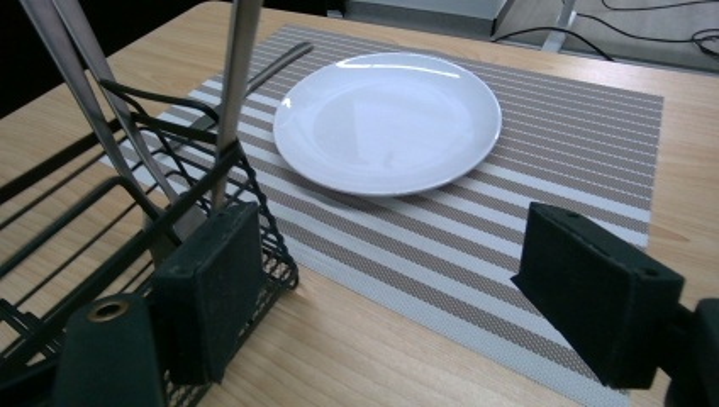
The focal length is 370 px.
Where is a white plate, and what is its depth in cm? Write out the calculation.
Position in the image: (387, 122)
Endpoints: (275, 133), (500, 116)
Size in the image = sqrt((500 - 275)^2 + (133 - 116)^2) = 226 px
Actual size: about 19.7 cm
Depth = focal length * actual size / size in the image = 370 * 19.7 / 226 = 32.3 cm
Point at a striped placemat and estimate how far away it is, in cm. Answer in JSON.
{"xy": [423, 250], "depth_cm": 25.7}
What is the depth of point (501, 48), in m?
0.42
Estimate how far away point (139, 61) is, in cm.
47.9
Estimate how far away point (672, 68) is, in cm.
140.0
